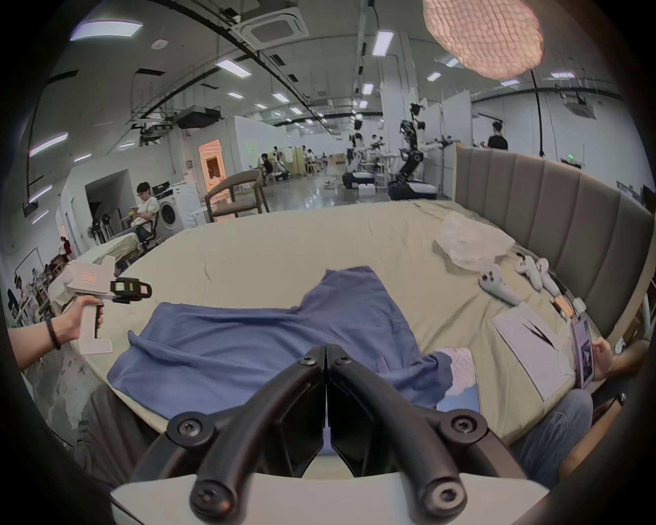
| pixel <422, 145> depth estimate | 203.0 centimetres |
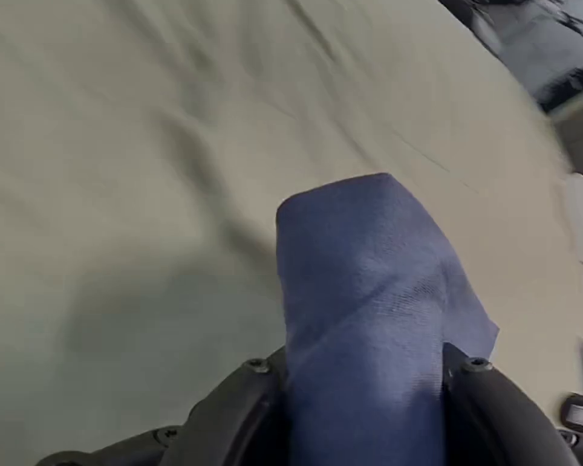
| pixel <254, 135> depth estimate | 24.9 centimetres |
